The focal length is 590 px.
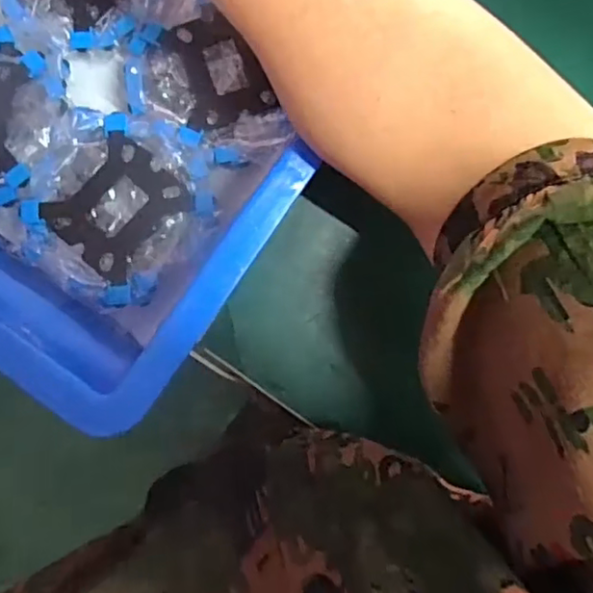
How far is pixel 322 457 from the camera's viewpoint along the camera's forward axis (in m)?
0.320

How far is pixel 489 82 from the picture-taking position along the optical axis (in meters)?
0.231

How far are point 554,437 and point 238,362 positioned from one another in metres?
0.185

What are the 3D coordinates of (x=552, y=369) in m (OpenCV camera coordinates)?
(0.086, 0.021, 0.219)

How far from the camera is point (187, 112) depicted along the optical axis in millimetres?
353

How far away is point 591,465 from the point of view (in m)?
0.207

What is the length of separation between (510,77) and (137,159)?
22.2cm

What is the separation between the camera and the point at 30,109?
34.3 cm

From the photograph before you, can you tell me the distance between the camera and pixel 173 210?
356 mm

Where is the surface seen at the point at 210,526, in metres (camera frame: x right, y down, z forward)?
(-0.047, 0.111, 0.334)

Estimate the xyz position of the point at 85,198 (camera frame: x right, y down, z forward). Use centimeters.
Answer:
(-13.2, -6.3, 35.2)

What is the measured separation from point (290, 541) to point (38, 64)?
0.303 metres

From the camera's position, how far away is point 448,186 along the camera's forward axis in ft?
0.822

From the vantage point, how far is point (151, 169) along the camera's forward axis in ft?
1.161

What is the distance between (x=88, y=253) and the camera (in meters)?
0.354
